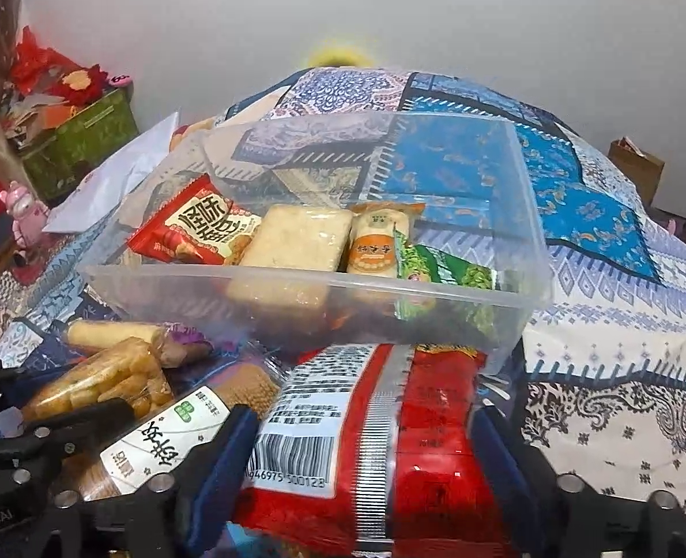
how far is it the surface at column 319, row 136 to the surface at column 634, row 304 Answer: Approximately 0.322 m.
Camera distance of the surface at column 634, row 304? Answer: Approximately 0.183 m.
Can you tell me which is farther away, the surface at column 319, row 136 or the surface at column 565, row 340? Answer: The surface at column 319, row 136.
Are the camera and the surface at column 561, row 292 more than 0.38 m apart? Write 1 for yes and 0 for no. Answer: 0
